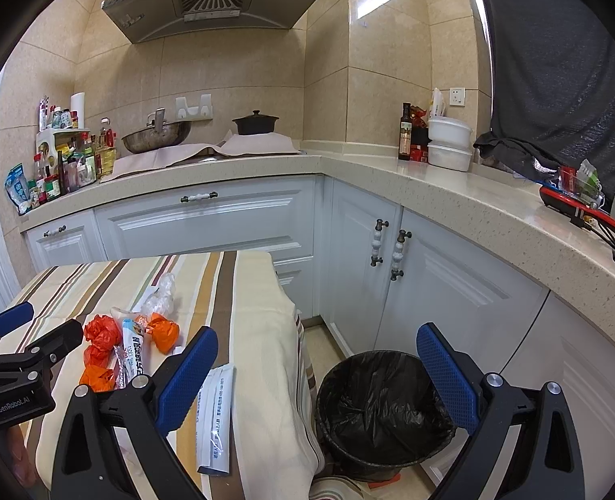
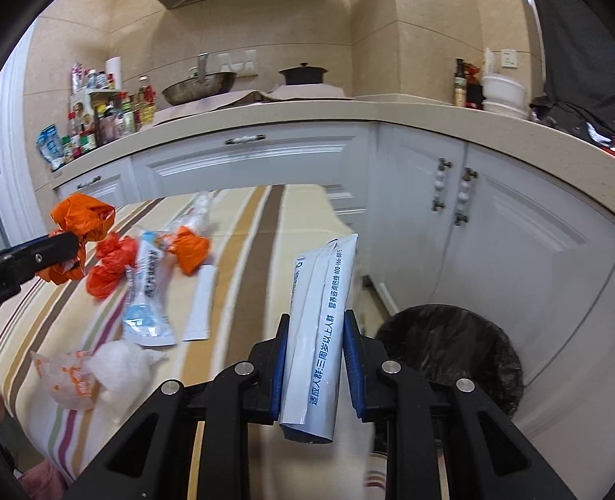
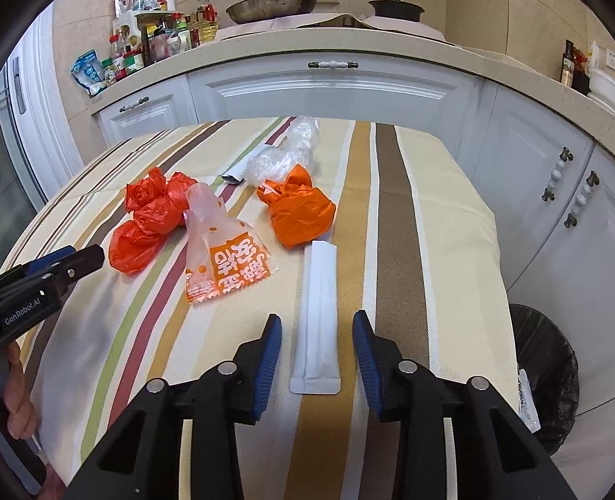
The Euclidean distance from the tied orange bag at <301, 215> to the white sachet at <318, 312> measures 0.057 m.
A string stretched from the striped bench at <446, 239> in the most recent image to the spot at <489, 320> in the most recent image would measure 0.069 m.
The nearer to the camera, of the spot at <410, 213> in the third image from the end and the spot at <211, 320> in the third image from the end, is the spot at <211, 320> in the third image from the end.
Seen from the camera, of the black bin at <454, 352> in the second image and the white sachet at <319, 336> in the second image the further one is the black bin.
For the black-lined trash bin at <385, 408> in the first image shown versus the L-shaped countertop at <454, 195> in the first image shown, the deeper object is the black-lined trash bin.
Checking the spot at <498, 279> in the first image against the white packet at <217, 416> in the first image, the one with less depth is the white packet at <217, 416> in the first image.
